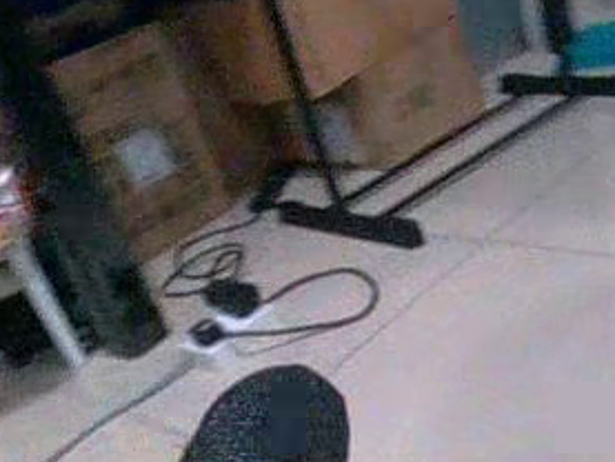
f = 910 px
Figure out the depth difference between the spot at [94, 294] and the closer spot at [212, 449]
(Unit: m)
about 1.3 meters
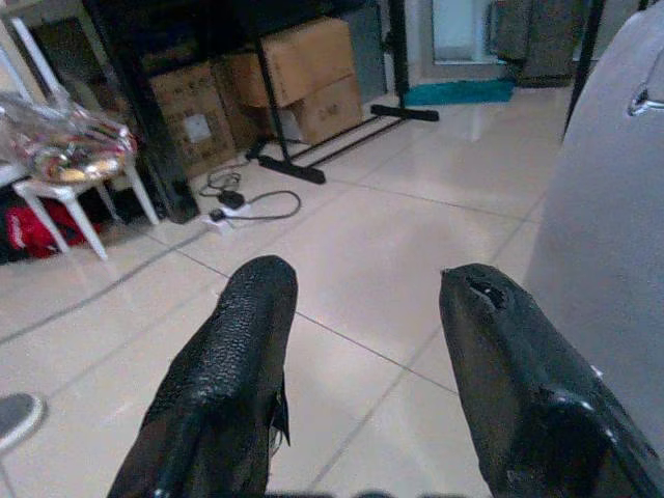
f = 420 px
Figure out the depth difference between the spot at [419, 352] and the closer spot at [468, 285]
(Unit: m)
about 0.7 meters
